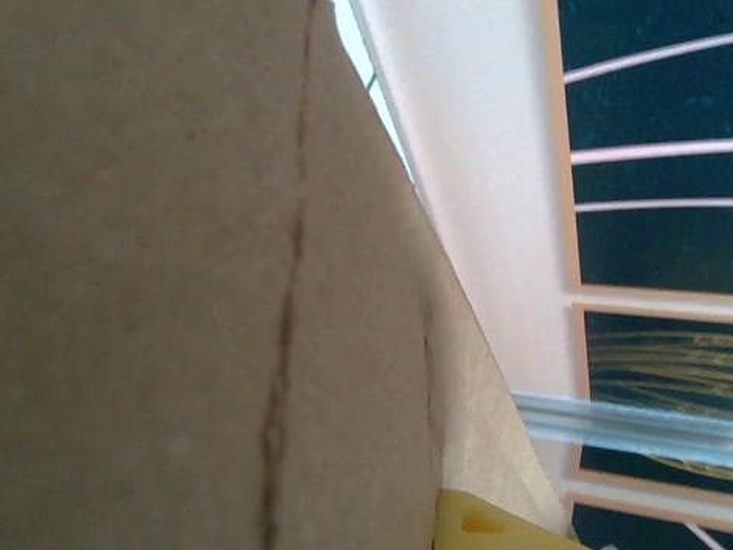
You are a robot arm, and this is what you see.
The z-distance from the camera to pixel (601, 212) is 495 millimetres.
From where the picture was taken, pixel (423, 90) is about 447 millimetres away.
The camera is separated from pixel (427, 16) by 401 millimetres.
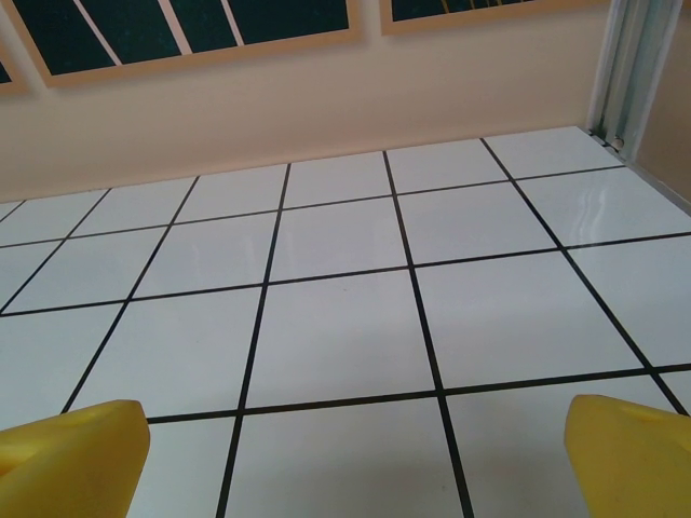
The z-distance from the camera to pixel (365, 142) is 476 millimetres.
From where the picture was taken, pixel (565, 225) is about 301 millimetres away.
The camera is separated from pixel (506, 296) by 252 millimetres.
